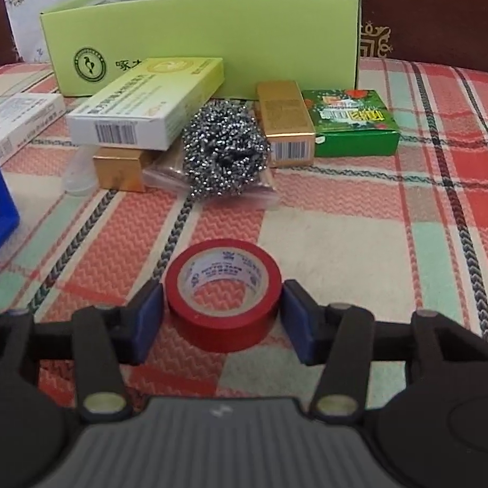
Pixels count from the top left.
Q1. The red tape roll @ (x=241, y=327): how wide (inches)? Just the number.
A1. 1.5

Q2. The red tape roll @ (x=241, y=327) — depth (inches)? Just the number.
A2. 4.8

